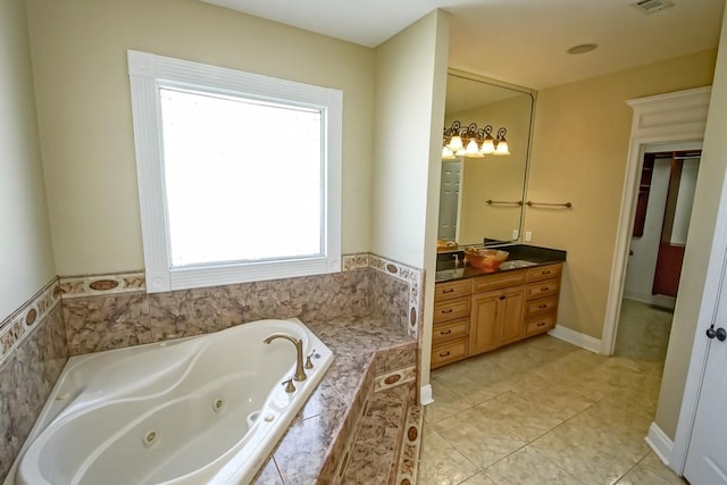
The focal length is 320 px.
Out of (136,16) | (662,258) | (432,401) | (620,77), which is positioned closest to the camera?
(136,16)

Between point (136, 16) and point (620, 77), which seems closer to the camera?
point (136, 16)

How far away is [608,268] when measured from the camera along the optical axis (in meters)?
3.02

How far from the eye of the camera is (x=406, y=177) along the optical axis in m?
2.27

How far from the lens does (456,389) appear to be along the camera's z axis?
2.52 metres

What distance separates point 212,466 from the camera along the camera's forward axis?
116cm

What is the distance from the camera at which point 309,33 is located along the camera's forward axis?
90.0 inches

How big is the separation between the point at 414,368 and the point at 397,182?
136cm

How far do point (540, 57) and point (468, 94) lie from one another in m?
0.65

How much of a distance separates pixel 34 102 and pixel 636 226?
6.47 meters

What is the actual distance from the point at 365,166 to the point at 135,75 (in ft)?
5.18

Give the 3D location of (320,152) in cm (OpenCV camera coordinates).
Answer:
(-33, -70, 250)

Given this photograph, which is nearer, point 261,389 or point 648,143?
point 261,389

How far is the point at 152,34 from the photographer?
187 cm

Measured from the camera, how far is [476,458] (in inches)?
72.9

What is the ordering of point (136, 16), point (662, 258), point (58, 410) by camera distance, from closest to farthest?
point (58, 410) < point (136, 16) < point (662, 258)

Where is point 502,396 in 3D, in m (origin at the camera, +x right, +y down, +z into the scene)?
(1.05, 1.17, 2.43)

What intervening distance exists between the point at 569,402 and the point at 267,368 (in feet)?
7.27

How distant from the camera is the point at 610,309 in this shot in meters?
3.01

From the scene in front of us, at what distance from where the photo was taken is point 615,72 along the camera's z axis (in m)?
2.86

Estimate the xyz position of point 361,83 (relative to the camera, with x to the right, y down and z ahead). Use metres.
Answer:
(-0.01, -1.26, 2.53)

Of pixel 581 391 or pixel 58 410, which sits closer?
pixel 58 410

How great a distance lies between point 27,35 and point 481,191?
11.4ft
